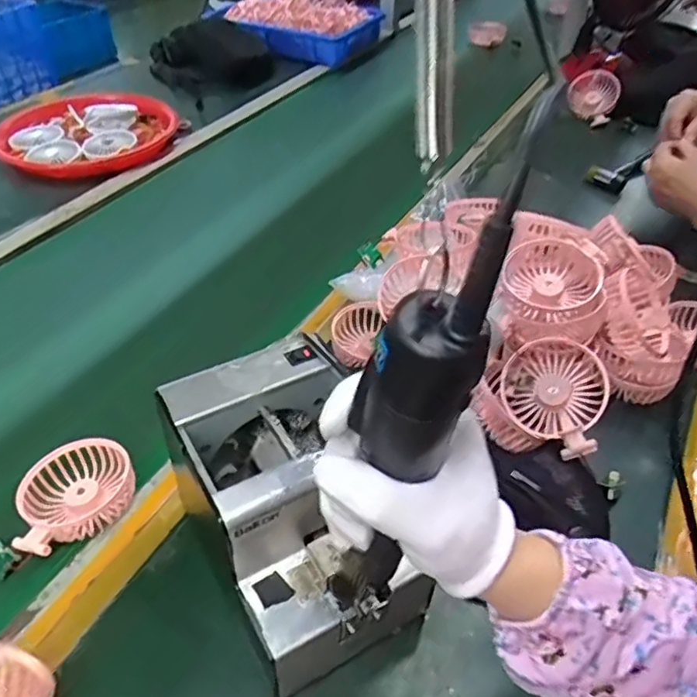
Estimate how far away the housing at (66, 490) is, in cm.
51.4
